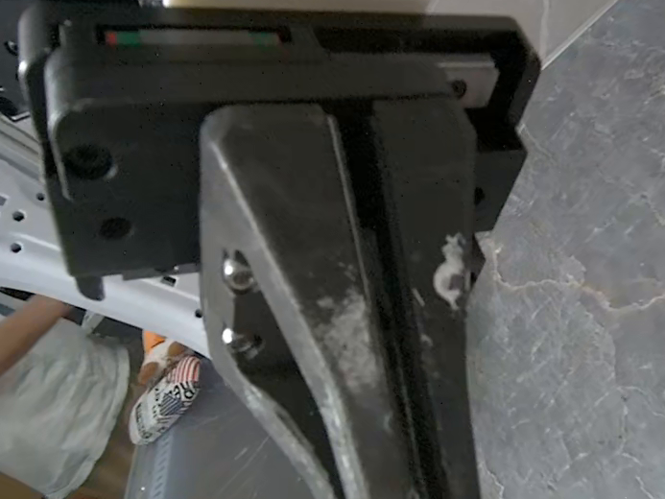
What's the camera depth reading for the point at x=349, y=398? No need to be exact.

0.10m

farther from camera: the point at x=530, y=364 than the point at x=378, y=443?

Yes

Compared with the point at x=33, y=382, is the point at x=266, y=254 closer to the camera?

Yes

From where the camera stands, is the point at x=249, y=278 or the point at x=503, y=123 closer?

The point at x=249, y=278

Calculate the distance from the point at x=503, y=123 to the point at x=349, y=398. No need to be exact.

0.09m

